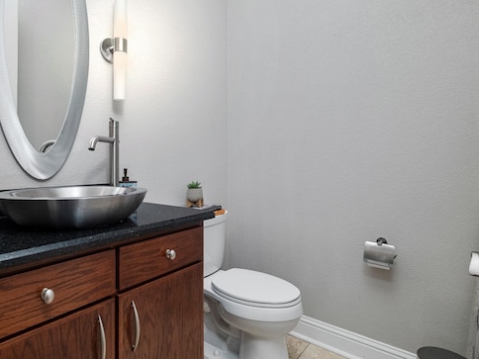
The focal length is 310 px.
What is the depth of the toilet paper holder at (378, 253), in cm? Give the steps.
Edges: (363, 254), (397, 254)
True span ≈ 16.9 cm
Span in the image = 397 − 363 = 34 px
Distance = focal length × true span / span in the image = 310 × 16.9 / 34 = 154.1 cm
